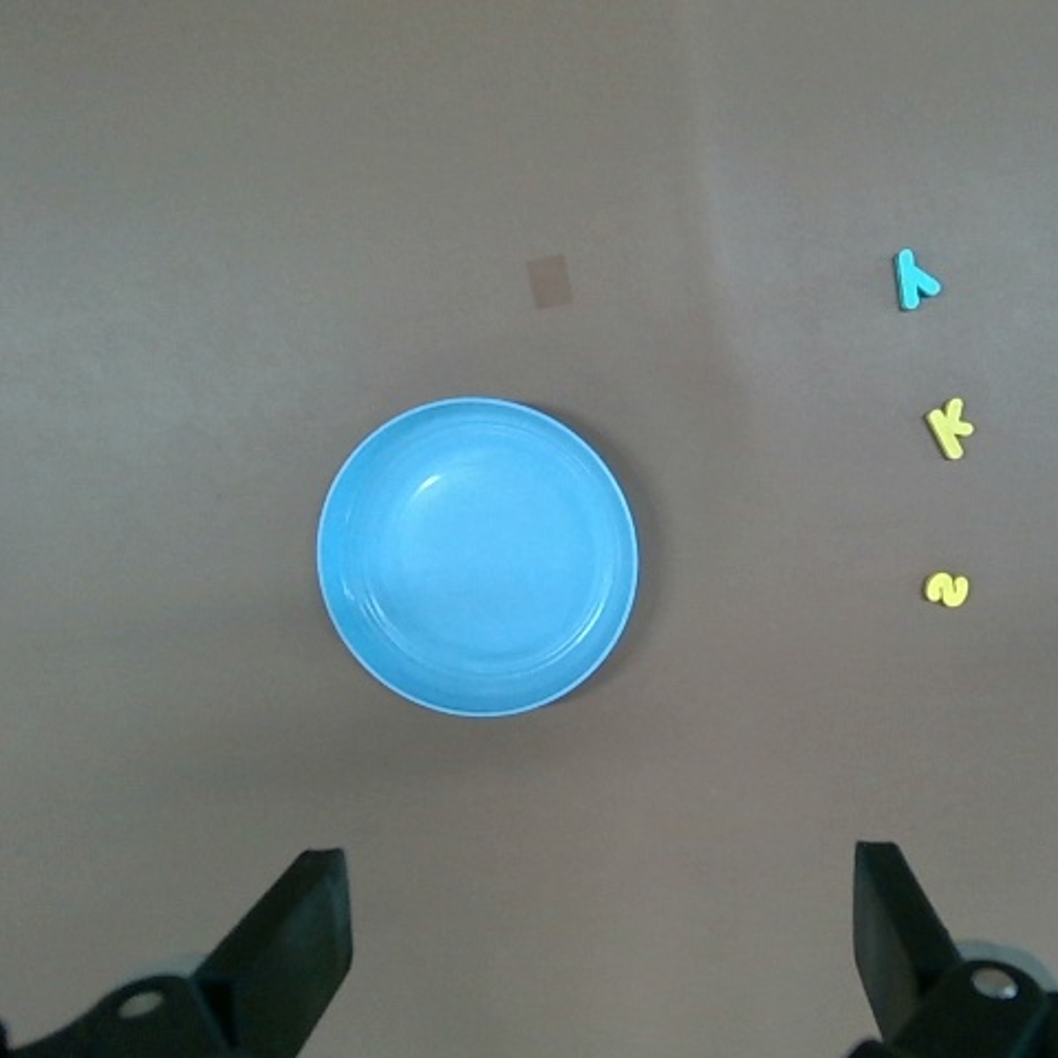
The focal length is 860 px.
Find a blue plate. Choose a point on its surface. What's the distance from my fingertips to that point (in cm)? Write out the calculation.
Where the fingertips would meet: at (605, 861), depth ≈ 16.4 cm
Blue plate: at (479, 541), depth ≈ 53.9 cm
Forward = object depth - fingertip depth = 53.9 - 16.4 = 37.5 cm
Right of the fingertips ≈ -10.3 cm
Down from the fingertips ≈ -6.1 cm
Total distance = √(forward² + right² + down²) = √(37.5² + (-10.3)² + (-6.1)²) = 39.4 cm
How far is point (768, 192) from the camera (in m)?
0.51
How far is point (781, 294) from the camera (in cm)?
52.1
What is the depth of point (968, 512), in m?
0.53
